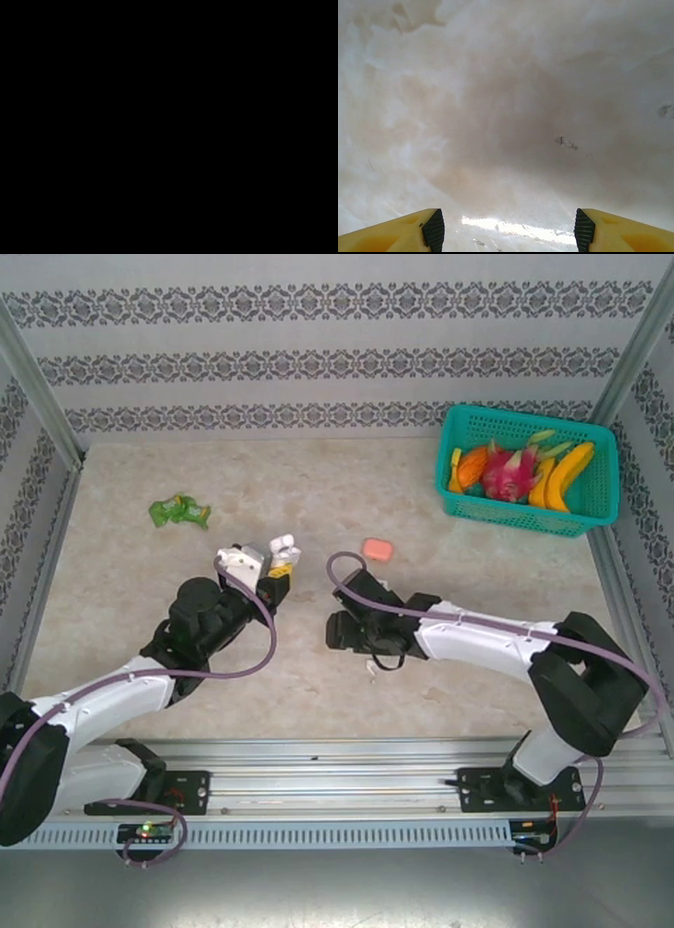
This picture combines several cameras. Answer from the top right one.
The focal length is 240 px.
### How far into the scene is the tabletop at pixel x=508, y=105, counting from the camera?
Looks like 140 millimeters.

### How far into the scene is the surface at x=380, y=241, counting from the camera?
Looks like 70 millimeters.

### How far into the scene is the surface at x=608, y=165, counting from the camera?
Looks like 123 millimeters.

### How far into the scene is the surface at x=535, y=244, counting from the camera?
Looks like 137 millimeters.

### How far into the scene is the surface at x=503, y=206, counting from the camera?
Looks like 143 millimeters.

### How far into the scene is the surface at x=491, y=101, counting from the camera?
Looks like 143 millimeters.

